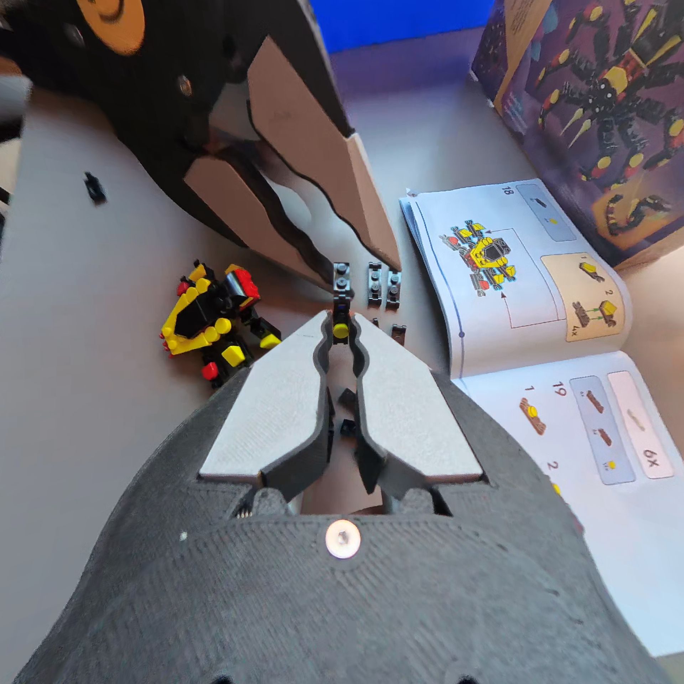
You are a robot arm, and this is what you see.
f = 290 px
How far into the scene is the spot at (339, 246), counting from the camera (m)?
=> 0.190 metres
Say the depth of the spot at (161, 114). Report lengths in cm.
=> 11.7 centimetres
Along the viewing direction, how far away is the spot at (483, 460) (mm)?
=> 68 millimetres
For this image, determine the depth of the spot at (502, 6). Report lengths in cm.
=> 19.5 centimetres
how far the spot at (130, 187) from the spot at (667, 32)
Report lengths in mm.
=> 303 millimetres
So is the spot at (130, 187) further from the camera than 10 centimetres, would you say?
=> yep
